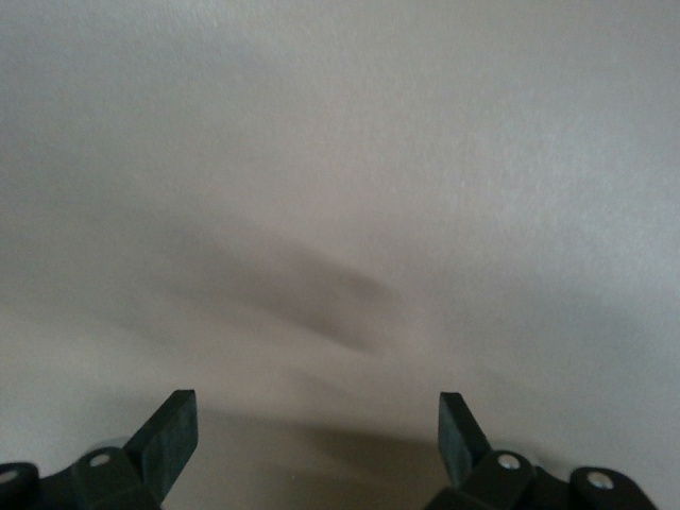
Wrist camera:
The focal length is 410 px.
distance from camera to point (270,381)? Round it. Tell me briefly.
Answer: 21 cm, roughly.
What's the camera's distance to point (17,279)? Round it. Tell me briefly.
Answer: Somewhere near 19 cm.
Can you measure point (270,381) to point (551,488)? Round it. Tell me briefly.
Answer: Roughly 14 cm.
